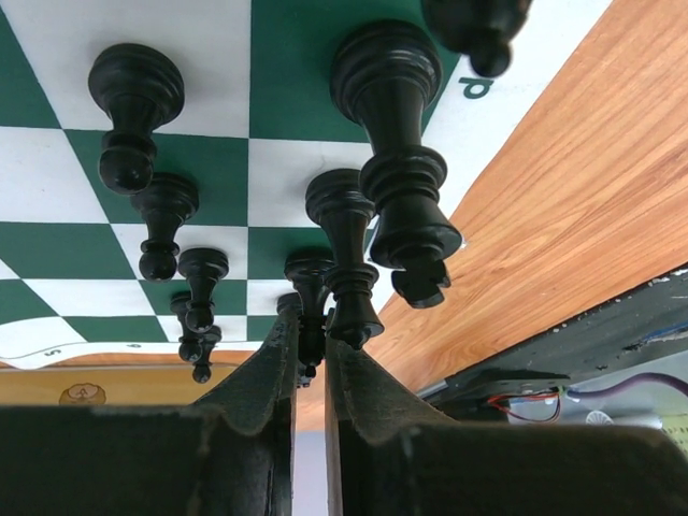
- Checking: how far is the surface at [213, 172] from my camera right now? No need to be exact.
- Around 107 millimeters
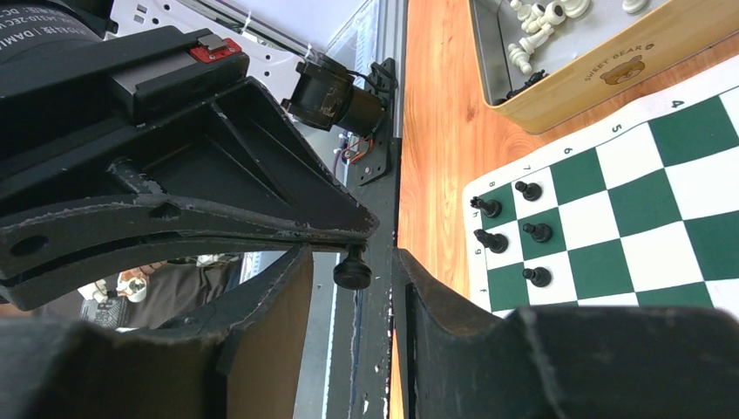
- Checking: how far is the surface at [41, 58] from my camera right now? No need to be exact.
- Around 102 millimeters
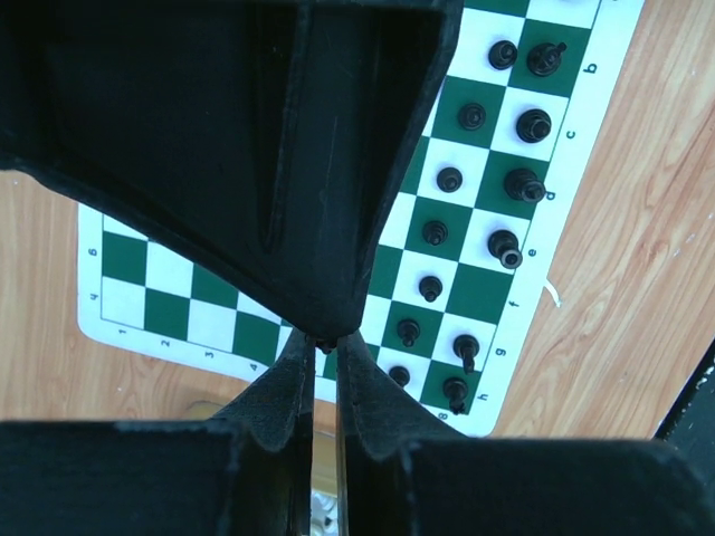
- Checking: how far is the surface at [229, 363] from my camera right now? No need to be exact.
- Around 371 millimeters
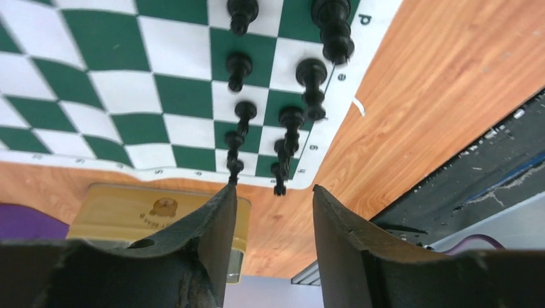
- Checking: how far is the surface at [65, 141] from my camera right now? No need to be exact.
- Around 235 millimeters
